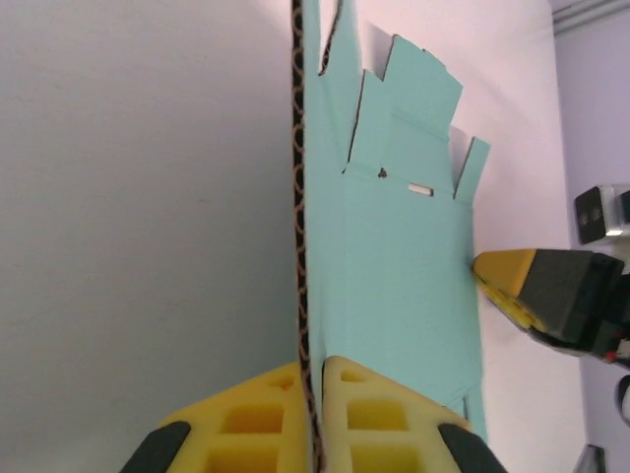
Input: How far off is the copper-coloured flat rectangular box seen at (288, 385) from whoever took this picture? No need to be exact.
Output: Not found
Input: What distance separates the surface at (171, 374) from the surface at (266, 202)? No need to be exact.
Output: ~71 millimetres
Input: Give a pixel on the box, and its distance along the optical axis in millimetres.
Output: (404, 276), 227 millimetres
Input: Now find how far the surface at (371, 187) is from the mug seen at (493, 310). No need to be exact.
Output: Mug not visible
